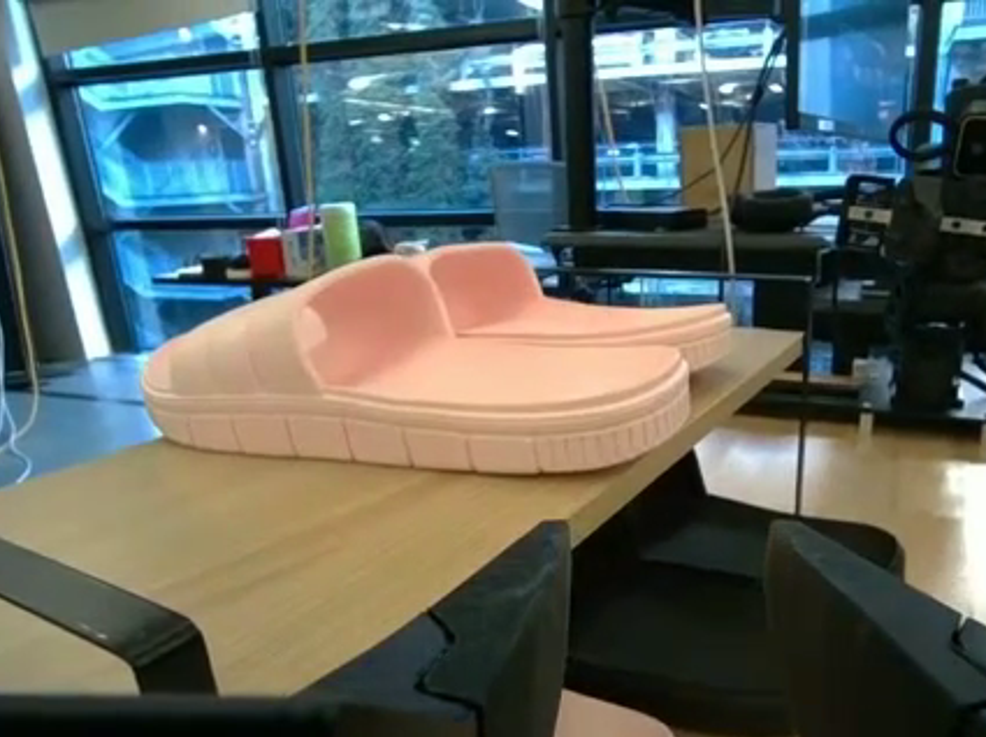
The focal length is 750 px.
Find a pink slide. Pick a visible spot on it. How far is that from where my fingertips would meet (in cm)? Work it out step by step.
Where the fingertips would meet: at (675, 554), depth ≈ 11.0 cm
Pink slide: at (332, 374), depth ≈ 29.1 cm
Forward = object depth − fingertip depth = 29.1 − 11.0 = 18.1 cm
Right of the fingertips ≈ -11.6 cm
Down from the fingertips ≈ -3.8 cm
Straight-line distance = √(forward² + right² + down²) = √(18.1² + (-11.6)² + (-3.8)²) = 21.8 cm
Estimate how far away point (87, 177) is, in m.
3.762
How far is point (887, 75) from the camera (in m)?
2.610
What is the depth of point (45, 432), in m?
3.041
